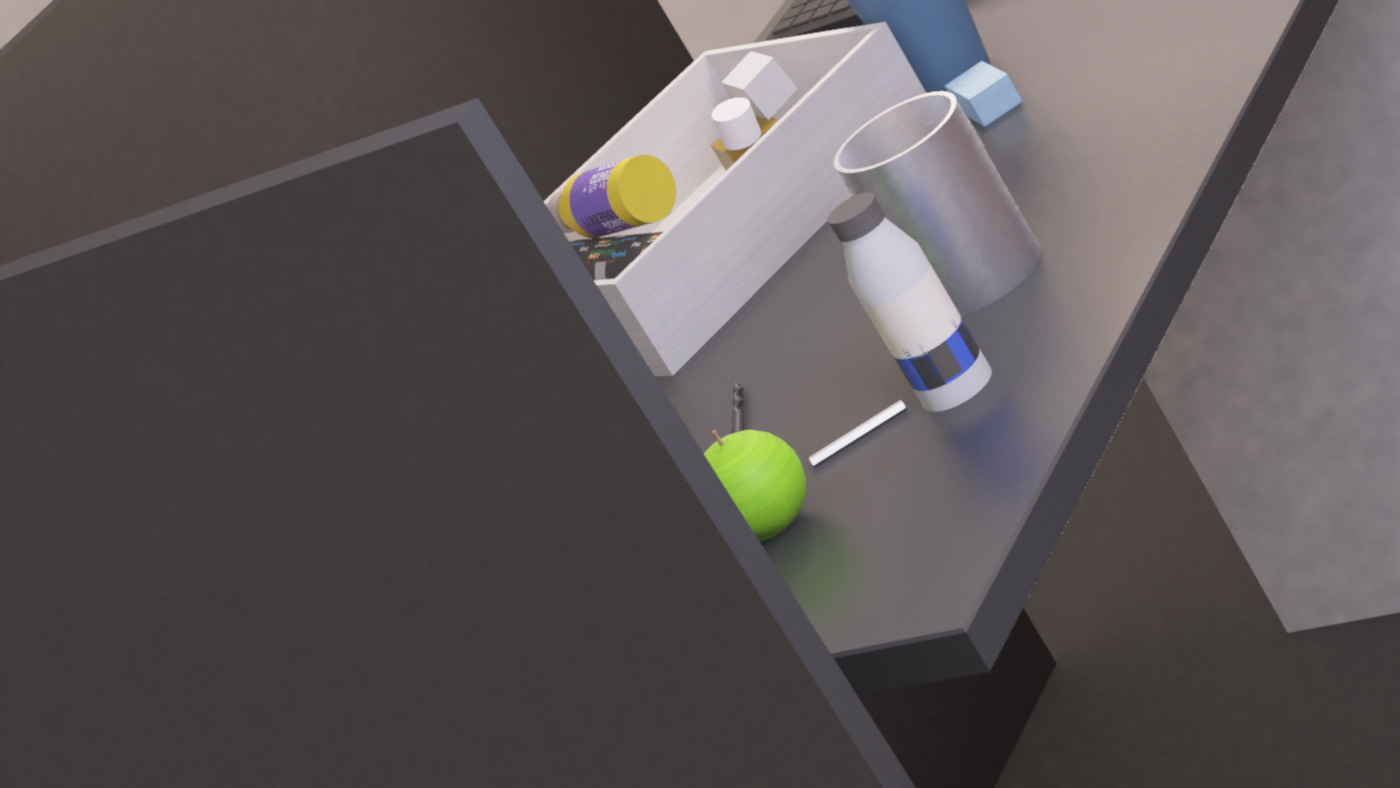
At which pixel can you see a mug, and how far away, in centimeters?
[943,196], 196.7 centimeters

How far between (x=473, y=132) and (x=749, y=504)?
1.514ft

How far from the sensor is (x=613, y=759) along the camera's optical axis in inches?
64.93

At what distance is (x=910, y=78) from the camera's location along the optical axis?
2298 millimetres

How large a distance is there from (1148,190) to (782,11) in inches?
28.50

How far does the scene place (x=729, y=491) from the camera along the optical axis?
185.3 cm

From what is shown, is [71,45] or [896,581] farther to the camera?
[71,45]

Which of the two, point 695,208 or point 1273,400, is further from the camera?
point 1273,400

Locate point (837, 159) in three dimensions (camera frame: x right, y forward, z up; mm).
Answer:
(83, 2004, 142)

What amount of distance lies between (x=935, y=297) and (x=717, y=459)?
6.12 inches

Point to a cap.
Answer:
[736, 123]

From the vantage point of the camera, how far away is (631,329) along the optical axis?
215.9 cm

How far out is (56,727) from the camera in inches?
71.85

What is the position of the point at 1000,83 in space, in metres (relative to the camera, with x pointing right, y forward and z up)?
(0.203, 2.235, 0.209)

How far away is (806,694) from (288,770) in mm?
340

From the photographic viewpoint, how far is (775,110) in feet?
7.66

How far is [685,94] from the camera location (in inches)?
95.35

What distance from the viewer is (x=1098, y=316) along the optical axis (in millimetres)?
1902

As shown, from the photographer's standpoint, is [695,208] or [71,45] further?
[71,45]
